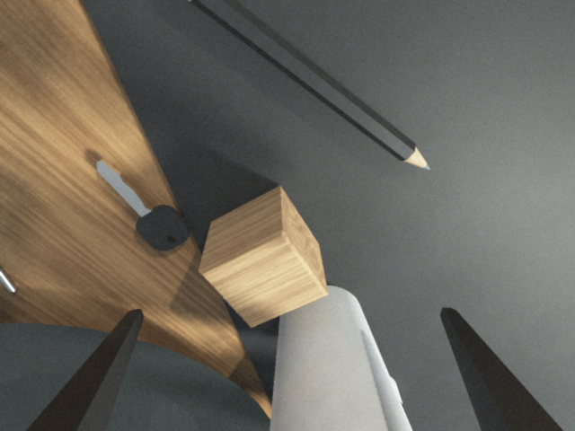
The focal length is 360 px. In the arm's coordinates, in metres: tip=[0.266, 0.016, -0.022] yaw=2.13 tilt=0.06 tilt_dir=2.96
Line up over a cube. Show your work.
Cube: at (263, 259)
Where the gripper would land: (289, 280)
Gap right in the picture: about -0.010 m
Gap up in the picture: about 0.011 m
Picture right, in the arm's axes = (cos(yaw), sin(yaw)) = (cos(2.13), sin(2.13)) = (-0.531, 0.848)
Picture up, in the arm's axes = (-sin(yaw), cos(yaw)) = (-0.848, -0.531)
Move = gap right * picture right + gap up * picture up = -0.010 * (-0.531, 0.848) + 0.011 * (-0.848, -0.531) = (-0.004, -0.014) m
New position = tip + move = (0.266, 0.016) + (-0.004, -0.014) = (0.262, 0.002) m
Distance to move = sqrt((-0.004)^2 + (-0.014)^2) = 0.015 m
Lined up to begin with (within 0.02 m)? 0.015 < 0.02, so yes
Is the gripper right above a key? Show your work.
Key: at (150, 218)
Where the gripper would land: (289, 280)
Gap right in the picture: about -0.062 m
Gap up in the picture: about 0.009 m
Picture right, in the arm's axes = (cos(yaw), sin(yaw)) = (cos(2.13), sin(2.13)) = (-0.531, 0.848)
Picture up, in the arm's axes = (-sin(yaw), cos(yaw)) = (-0.848, -0.531)
Move = gap right * picture right + gap up * picture up = -0.062 * (-0.531, 0.848) + 0.009 * (-0.848, -0.531) = (0.025, -0.057) m
New position = tip + move = (0.266, 0.016) + (0.025, -0.057) = (0.291, -0.041) m
Distance to move = sqrt(0.025^2 + (-0.057)^2) = 0.062 m
Lined up (within 0.02 m)? 0.062 >= 0.02, so no
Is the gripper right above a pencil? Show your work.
Pencil: at (310, 77)
Where the gripper would land: (289, 280)
Gap right in the picture: about 0.009 m
Gap up in the picture: about 0.069 m
Picture right, in the arm's axes = (cos(yaw), sin(yaw)) = (cos(2.13), sin(2.13)) = (-0.531, 0.848)
Picture up, in the arm's axes = (-sin(yaw), cos(yaw)) = (-0.848, -0.531)
Move = gap right * picture right + gap up * picture up = 0.009 * (-0.531, 0.848) + 0.069 * (-0.848, -0.531) = (-0.063, -0.029) m
New position = tip + move = (0.266, 0.016) + (-0.063, -0.029) = (0.203, -0.013) m
Distance to move = sqrt((-0.063)^2 + (-0.029)^2) = 0.069 m
Lined up (within 0.02 m)? 0.069 >= 0.02, so no
